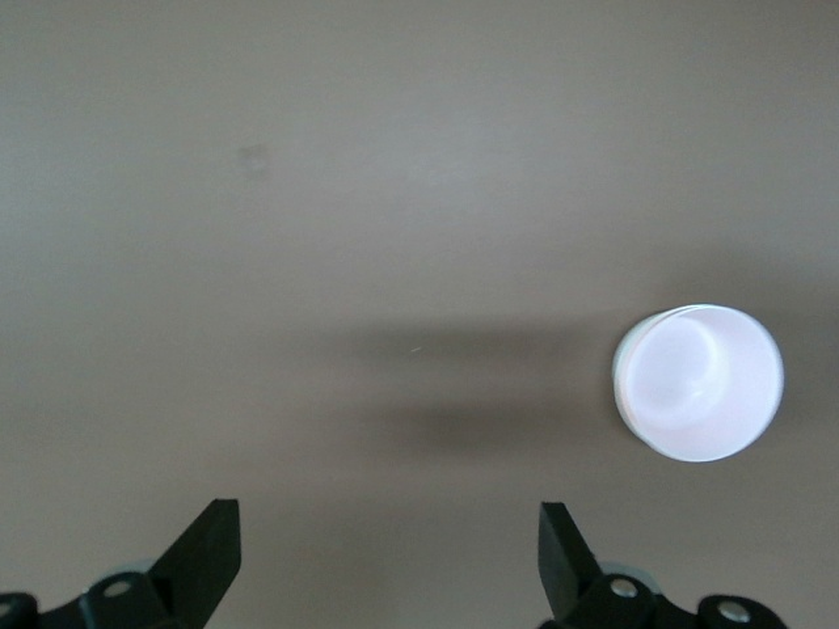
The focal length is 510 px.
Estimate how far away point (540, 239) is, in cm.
41.8
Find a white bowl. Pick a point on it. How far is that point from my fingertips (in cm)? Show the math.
Where the fingertips would meet: pixel (391, 512), depth: about 16.4 cm
White bowl: pixel (698, 370), depth: about 42.0 cm
Ahead = object depth - fingertip depth = 42.0 - 16.4 = 25.6 cm
Right of the fingertips: about 23.8 cm
Down from the fingertips: about -2.1 cm
Distance = sqrt(ahead^2 + right^2 + down^2) = sqrt(25.6^2 + 23.8^2 + (-2.1)^2) = 35.0 cm
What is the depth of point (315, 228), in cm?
42.7
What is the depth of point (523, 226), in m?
0.417
